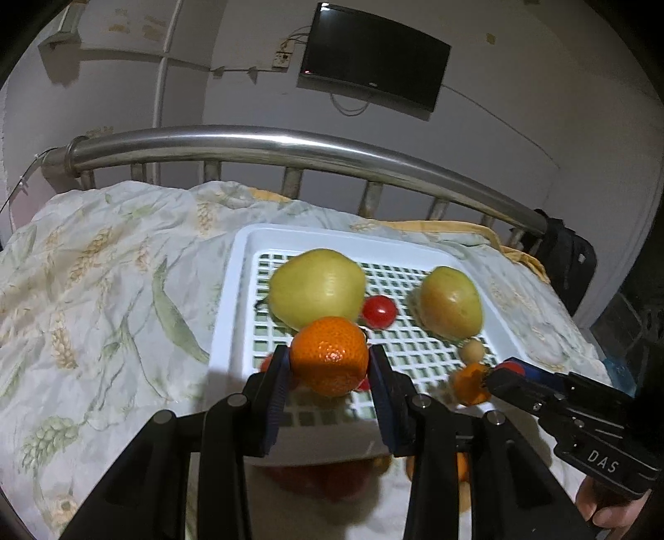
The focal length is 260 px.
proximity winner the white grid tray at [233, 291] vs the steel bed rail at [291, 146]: The white grid tray
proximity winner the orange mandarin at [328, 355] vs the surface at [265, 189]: The orange mandarin at [328, 355]
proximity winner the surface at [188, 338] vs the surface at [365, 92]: The surface at [188, 338]
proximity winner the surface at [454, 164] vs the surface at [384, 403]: The surface at [384, 403]
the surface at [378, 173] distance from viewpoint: 38.1 cm
